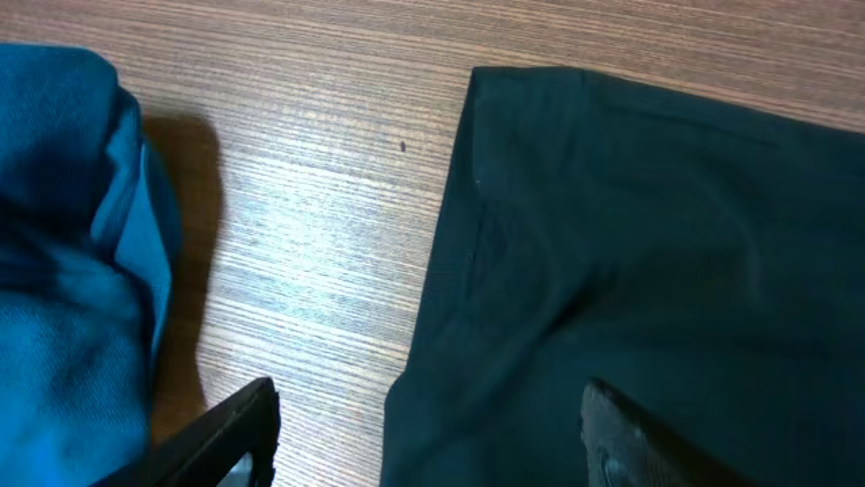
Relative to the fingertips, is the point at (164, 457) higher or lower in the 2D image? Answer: lower
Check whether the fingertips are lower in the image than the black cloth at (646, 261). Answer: yes
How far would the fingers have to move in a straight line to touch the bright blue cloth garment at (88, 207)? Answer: 6.8 inches
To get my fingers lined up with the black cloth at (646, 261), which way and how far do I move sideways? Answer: 3.4 inches right
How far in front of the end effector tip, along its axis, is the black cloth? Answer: 3.4 inches
